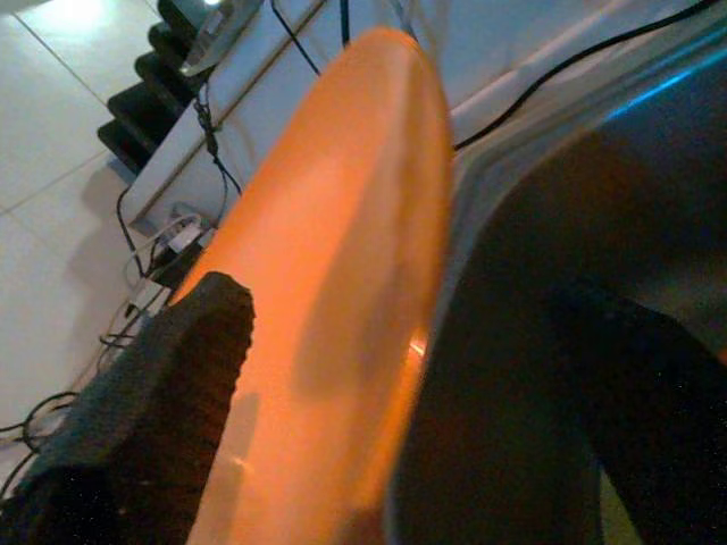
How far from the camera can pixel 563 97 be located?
15.47 inches

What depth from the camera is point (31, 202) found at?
29.28 inches

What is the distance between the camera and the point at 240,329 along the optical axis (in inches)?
3.68

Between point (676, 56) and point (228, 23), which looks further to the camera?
point (228, 23)

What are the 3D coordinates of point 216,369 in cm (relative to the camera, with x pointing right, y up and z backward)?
(-2.6, -1.8, -8.1)

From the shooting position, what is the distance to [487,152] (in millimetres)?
413

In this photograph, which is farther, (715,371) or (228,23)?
(228,23)

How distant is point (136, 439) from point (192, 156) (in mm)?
665

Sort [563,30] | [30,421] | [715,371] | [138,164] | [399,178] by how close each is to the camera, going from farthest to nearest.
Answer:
[138,164] → [30,421] → [563,30] → [399,178] → [715,371]

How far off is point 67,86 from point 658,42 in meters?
0.905

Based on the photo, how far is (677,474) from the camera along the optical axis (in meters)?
0.063

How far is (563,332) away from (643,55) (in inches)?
13.91

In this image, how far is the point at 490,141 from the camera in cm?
42.8

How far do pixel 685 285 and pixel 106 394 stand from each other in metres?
0.423

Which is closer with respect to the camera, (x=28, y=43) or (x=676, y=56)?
(x=676, y=56)

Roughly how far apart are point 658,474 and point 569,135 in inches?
13.32

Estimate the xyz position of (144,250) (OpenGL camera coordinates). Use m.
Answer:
(-0.378, 0.028, -0.789)

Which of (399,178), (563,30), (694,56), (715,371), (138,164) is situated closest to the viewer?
(715,371)

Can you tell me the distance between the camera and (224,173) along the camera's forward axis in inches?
25.40

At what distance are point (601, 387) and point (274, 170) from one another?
0.705ft

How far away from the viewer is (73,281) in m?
0.747

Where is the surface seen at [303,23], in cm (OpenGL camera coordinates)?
(-5.7, 24.0, -44.7)

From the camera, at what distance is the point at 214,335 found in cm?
8.1
